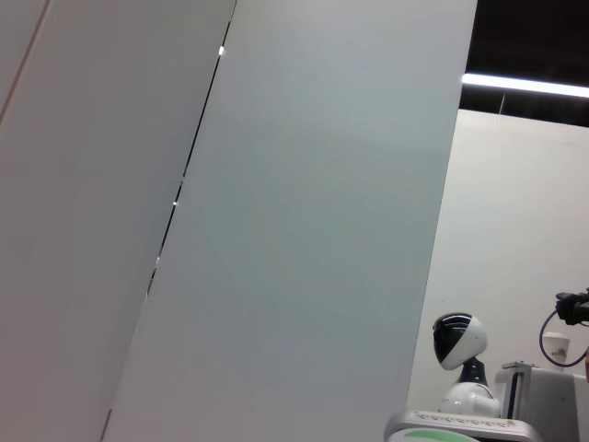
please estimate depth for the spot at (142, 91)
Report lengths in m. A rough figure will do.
Around 0.71 m
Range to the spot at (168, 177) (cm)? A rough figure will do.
Around 84 cm
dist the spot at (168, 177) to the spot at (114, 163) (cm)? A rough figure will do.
Around 16 cm
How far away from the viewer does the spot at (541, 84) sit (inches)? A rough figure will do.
Around 146 in
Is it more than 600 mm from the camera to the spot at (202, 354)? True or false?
True
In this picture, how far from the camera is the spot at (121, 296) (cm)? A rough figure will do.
Around 76 cm
